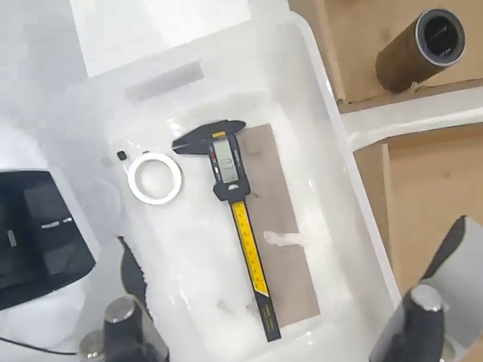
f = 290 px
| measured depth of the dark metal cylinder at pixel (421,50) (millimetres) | 232 |
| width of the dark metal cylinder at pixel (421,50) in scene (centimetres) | 5.0 |
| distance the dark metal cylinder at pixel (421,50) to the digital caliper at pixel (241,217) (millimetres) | 217 |
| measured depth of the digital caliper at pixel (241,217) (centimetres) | 28.7 |
